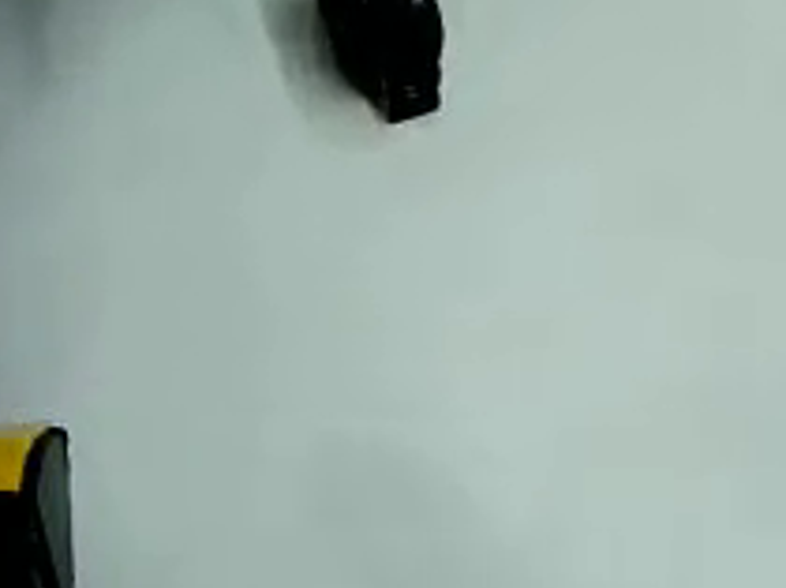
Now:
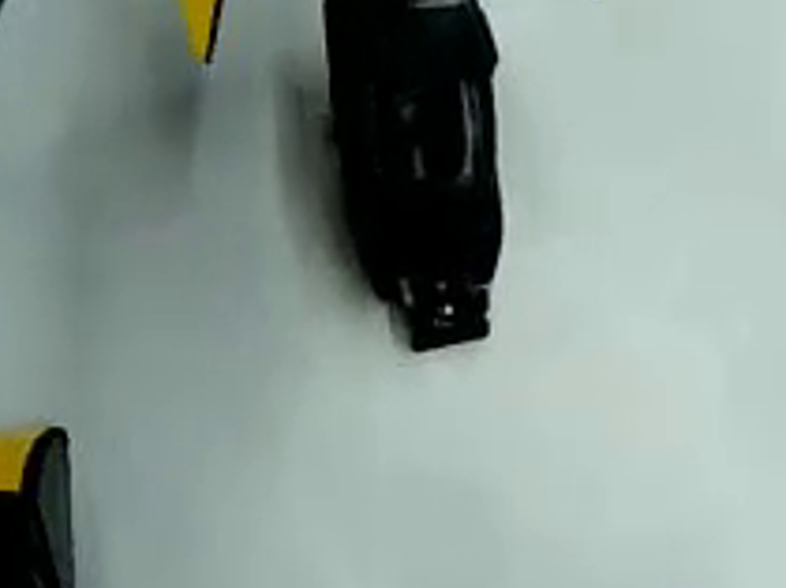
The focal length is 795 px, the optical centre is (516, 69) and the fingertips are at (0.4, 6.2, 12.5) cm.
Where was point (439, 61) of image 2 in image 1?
out of view
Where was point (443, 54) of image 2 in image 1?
out of view
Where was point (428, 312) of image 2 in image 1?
[399, 90]
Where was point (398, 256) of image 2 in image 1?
[374, 58]
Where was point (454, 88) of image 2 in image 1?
out of view
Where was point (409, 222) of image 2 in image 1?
[383, 29]
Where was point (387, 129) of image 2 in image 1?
out of view
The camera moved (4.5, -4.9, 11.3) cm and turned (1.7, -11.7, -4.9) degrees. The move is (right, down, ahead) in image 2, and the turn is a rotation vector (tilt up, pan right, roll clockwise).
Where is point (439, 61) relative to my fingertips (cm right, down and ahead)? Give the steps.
Same point in image 1: out of view, so can't triangulate
Depth ≈ 20.2 cm
Right of the camera = (x − centre x) × depth ÷ focal length = (439 − 516) × 20.2 ÷ 795 = -2.0 cm
Down from the camera = (y − centre y) × depth ÷ focal length = (61 − 69) × 20.2 ÷ 795 = -0.2 cm
From the fingertips = (right, down, depth) − fingertips = (-2.0, -0.2, 20.2) − (0.4, 6.2, 12.5) = (-2.4, -6.4, 7.7) cm
Between the fingers? no
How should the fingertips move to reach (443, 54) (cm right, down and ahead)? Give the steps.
Same point in image 1: out of view, so can't triangulate
Depth ≈ 20.2 cm
Right of the camera = (x − centre x) × depth ÷ focal length = (443 − 516) × 20.2 ÷ 795 = -1.9 cm
Down from the camera = (y − centre y) × depth ÷ focal length = (54 − 69) × 20.2 ÷ 795 = -0.4 cm
From the fingertips = (right, down, depth) − fingertips = (-1.9, -0.4, 20.2) − (0.4, 6.2, 12.5) = (-2.3, -6.6, 7.7) cm
Between the fingers? no
